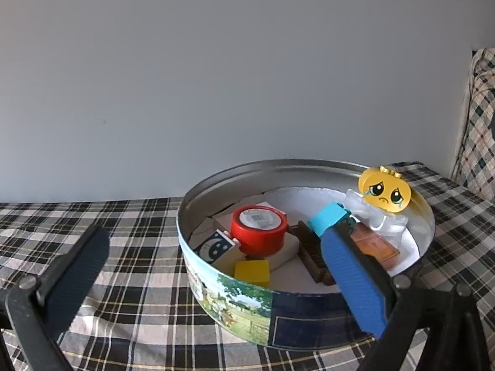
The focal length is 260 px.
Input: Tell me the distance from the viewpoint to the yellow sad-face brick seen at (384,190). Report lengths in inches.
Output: 8.7 inches
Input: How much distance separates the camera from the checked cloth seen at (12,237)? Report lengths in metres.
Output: 0.309 metres
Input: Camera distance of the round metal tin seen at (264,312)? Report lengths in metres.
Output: 0.139 metres
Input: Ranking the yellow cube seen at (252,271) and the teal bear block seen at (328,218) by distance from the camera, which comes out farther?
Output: The teal bear block
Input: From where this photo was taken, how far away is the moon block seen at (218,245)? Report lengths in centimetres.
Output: 21.5 centimetres
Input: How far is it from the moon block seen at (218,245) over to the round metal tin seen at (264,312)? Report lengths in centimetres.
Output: 8.4 centimetres
